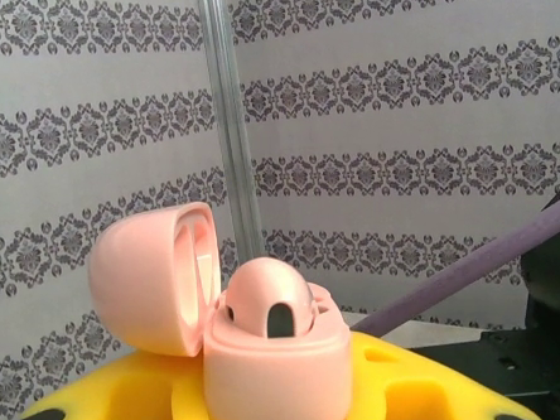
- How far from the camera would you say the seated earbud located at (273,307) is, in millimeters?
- The seated earbud located at (273,307) sits about 68 mm away.
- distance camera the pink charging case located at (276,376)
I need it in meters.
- 0.061 m, roughly.
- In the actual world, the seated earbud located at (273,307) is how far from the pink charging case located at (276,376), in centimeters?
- About 1.0 cm, straight-line.
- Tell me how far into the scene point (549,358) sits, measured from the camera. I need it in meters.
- Roughly 0.194 m from the viewpoint.
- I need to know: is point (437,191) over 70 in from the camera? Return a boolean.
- False
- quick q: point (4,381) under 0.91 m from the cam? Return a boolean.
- True
